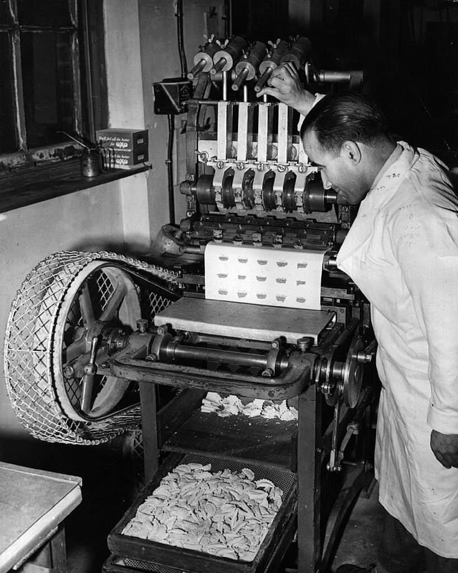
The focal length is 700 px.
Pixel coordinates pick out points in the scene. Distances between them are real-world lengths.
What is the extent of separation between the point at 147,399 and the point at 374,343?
27.6 inches

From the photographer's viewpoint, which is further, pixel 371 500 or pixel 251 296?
pixel 371 500

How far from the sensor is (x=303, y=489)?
6.35 feet

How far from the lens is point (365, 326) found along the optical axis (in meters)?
2.27

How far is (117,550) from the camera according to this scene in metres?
1.85

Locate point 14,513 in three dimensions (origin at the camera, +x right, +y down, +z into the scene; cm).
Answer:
(-37, 39, 122)

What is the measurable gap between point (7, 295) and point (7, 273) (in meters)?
0.08

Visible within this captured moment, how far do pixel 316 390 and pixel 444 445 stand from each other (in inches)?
13.9

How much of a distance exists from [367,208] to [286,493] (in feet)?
2.94

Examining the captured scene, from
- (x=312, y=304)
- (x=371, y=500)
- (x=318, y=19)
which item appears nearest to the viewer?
(x=312, y=304)

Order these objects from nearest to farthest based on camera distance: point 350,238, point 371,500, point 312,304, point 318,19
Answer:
1. point 350,238
2. point 312,304
3. point 371,500
4. point 318,19

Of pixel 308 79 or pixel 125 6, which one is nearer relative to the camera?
pixel 308 79

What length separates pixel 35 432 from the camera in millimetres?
1953

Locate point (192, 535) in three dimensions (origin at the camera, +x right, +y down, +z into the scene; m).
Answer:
(-0.10, 0.68, 1.91)

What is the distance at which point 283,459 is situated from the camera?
207 cm

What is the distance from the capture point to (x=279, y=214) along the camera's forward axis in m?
2.38

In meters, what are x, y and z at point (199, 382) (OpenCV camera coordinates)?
(-0.07, 0.24, 1.74)

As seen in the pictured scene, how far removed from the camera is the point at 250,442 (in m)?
2.18

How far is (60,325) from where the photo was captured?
1.80 metres

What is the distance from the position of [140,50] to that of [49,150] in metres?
0.56

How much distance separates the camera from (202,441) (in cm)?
218

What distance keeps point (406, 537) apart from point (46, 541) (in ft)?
3.71

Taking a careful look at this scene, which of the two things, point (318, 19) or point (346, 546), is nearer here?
point (346, 546)
